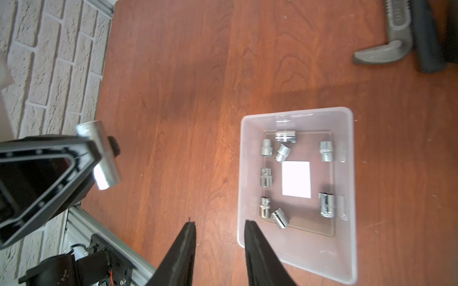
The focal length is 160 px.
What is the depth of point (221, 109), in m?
0.30
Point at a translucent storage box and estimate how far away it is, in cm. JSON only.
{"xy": [315, 244], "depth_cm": 20.5}
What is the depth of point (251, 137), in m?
0.21
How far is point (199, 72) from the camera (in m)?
0.34
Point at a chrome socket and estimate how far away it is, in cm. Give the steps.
Location: (266, 172)
Edges: (266, 168), (266, 186)
Size in the image = 186 - 168 = 18 px
Actual size: about 2.6 cm
Depth = focal length * actual size / size in the image = 160 * 2.6 / 18 = 23.1 cm
